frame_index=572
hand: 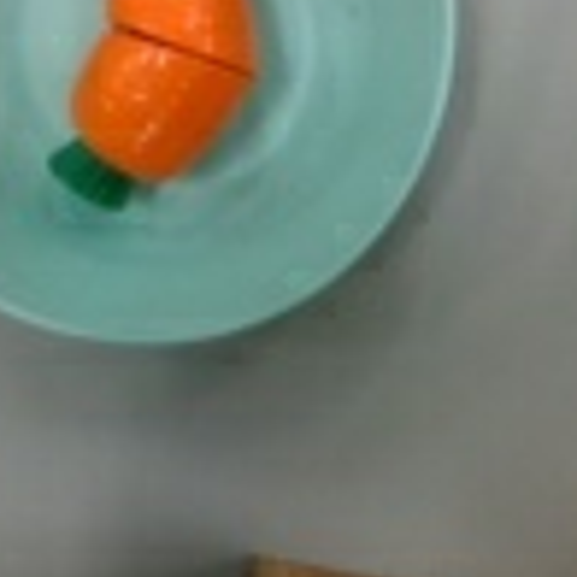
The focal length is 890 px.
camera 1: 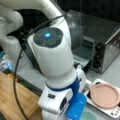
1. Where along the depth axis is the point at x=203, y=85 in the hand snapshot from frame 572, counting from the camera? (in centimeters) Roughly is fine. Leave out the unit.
20
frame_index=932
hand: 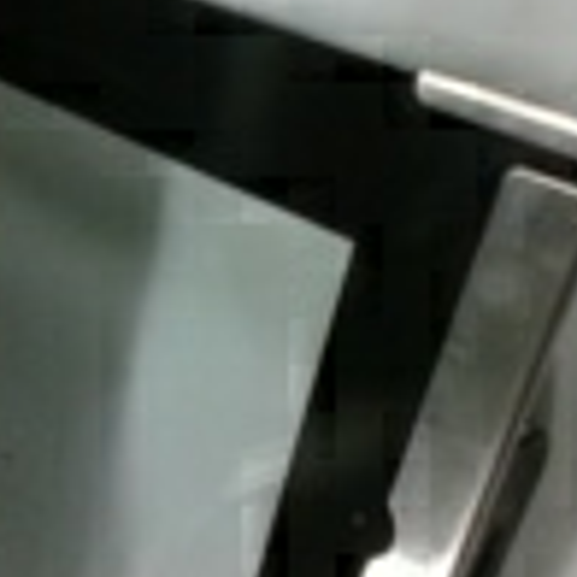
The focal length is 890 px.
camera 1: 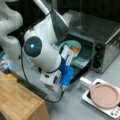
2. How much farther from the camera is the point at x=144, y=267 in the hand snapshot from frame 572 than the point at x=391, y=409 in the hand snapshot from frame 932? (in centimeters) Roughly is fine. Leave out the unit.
10
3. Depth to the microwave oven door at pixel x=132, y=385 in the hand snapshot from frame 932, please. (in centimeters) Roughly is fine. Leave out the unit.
21
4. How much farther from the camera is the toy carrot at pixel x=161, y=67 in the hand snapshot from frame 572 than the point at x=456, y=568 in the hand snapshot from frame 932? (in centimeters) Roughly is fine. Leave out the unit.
7
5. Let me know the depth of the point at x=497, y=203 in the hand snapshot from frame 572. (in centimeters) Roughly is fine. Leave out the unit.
24
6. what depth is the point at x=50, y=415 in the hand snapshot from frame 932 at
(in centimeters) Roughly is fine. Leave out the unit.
22
